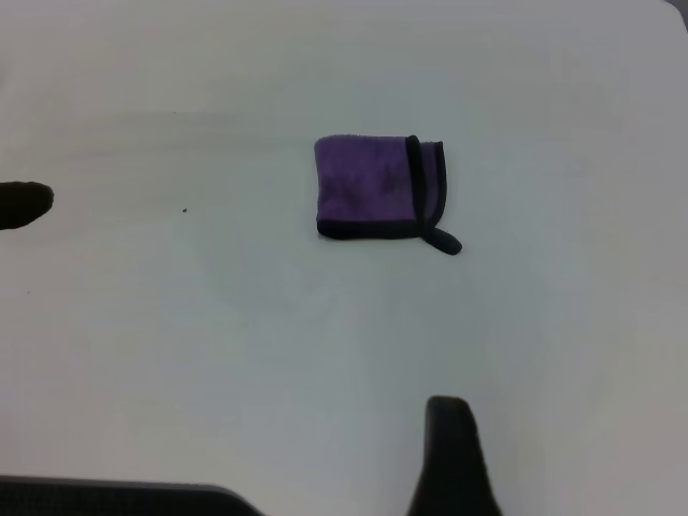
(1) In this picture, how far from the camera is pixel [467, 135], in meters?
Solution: From the viewpoint of this photo, pixel [467, 135] is 0.642 m away.
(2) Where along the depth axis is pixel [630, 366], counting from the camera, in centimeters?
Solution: The depth of pixel [630, 366] is 50.8 cm.
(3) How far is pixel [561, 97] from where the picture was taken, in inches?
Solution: The distance between the lens and pixel [561, 97] is 26.3 in.
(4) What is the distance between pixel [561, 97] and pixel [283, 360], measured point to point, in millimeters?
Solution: A string stretched from pixel [561, 97] to pixel [283, 360] would measure 397 mm.
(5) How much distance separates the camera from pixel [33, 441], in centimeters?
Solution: From where the picture was taken, pixel [33, 441] is about 48.2 cm away.
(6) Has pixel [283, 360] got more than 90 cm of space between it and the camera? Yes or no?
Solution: no
